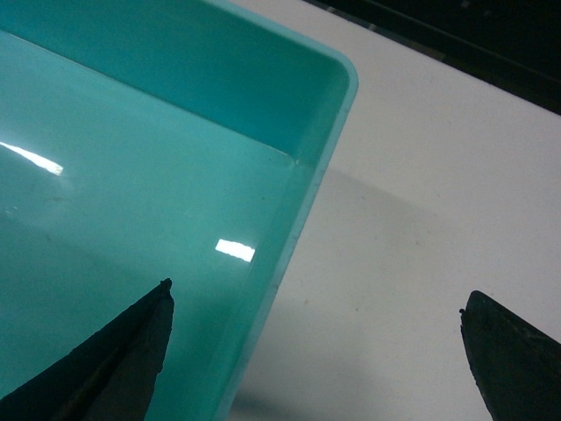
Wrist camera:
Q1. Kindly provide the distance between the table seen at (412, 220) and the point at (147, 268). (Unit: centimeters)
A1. 17.5

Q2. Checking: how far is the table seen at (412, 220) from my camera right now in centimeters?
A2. 24.0

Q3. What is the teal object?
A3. A shallow tray or bin

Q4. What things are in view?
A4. Teal container, pale surface, two dark gripper fingers

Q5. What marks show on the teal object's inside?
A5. Bright white light reflections show on its smooth, glossy inside.

